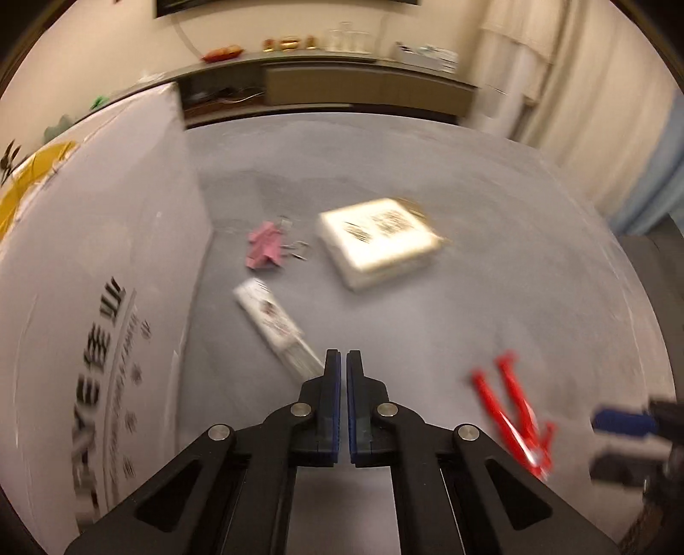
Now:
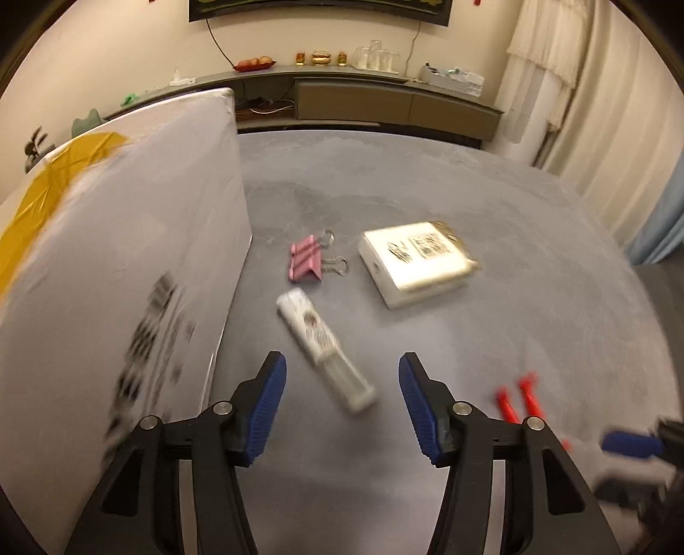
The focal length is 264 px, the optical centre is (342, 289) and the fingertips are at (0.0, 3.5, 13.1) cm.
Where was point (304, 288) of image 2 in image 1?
[262, 277]
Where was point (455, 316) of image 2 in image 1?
[425, 295]
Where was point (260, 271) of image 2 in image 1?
[222, 262]
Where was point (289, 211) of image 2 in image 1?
[251, 200]
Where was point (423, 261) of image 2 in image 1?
[385, 239]
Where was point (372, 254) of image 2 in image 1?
[330, 236]
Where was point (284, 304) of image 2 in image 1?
[242, 295]
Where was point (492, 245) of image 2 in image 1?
[465, 220]
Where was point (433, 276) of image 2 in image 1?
[396, 254]
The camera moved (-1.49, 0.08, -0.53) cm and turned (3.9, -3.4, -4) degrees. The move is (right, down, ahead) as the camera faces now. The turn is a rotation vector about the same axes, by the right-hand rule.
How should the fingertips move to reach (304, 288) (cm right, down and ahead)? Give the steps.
Match in image 1: (262, 277)
Lens distortion: too large to triangulate
Depth by eye ≈ 17.7 cm
Right of the camera = (x - centre x) × depth / focal length = (304 - 342) × 17.7 / 264 = -2.5 cm
Down from the camera = (y - centre y) × depth / focal length = (288 - 289) × 17.7 / 264 = -0.1 cm
Offset = (right, down, depth) - fingertips = (-2.5, -0.1, 17.7) - (0.0, 3.5, 13.1) = (-2.5, -3.6, 4.6) cm
Would the fingertips close on that exact spot? no
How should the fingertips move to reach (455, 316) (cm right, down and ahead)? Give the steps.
Match in image 1: (425, 295)
Lens distortion: too large to triangulate
Depth by eye ≈ 17.3 cm
Right of the camera ≈ 8.0 cm
Down from the camera ≈ 1.9 cm
Offset = (right, down, depth) - fingertips = (8.0, 1.9, 17.3) - (0.0, 3.5, 13.1) = (8.0, -1.6, 4.2) cm
Would the fingertips close on that exact spot? no
